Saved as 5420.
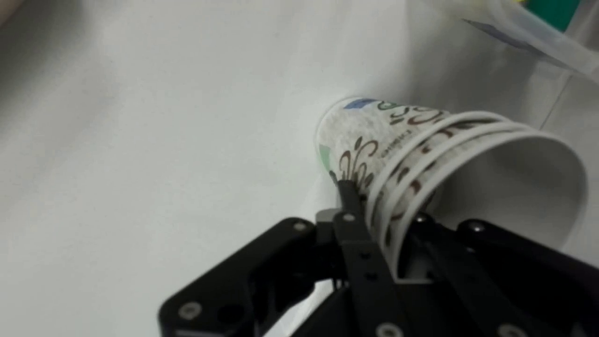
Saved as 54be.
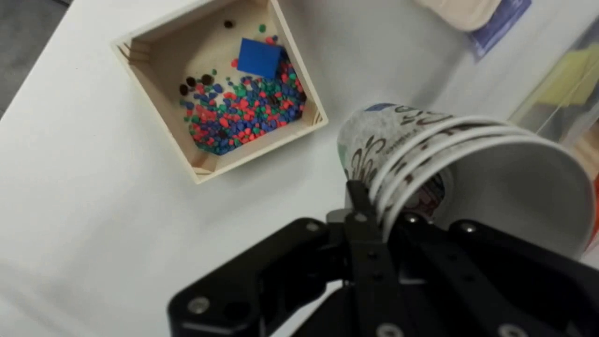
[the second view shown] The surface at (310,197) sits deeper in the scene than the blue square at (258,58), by 3.0 inches.
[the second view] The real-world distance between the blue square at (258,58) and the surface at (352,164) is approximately 6.6 inches.
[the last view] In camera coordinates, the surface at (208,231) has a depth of 15.4 inches.
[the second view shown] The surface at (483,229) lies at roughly 4.6 inches from the camera.
